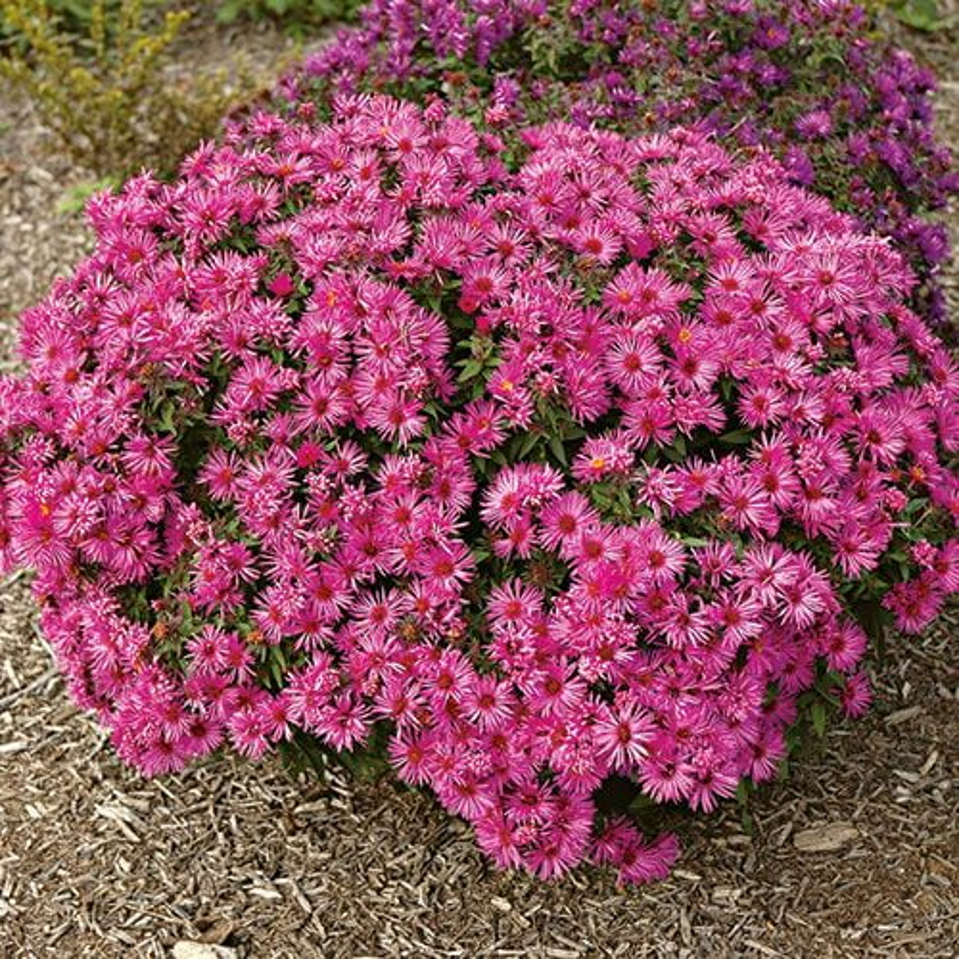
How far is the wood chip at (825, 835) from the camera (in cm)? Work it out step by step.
Endpoints: (793, 846), (858, 831)
Actual span ≈ 13.9 cm
Apparent span = √((858 - 793)² + (846 - 831)²) = 67 px
Focal length ≈ 1480 px
Distance from the camera = focal length · actual span / apparent span = 1480 · 13.9 / 67 = 307.0 cm
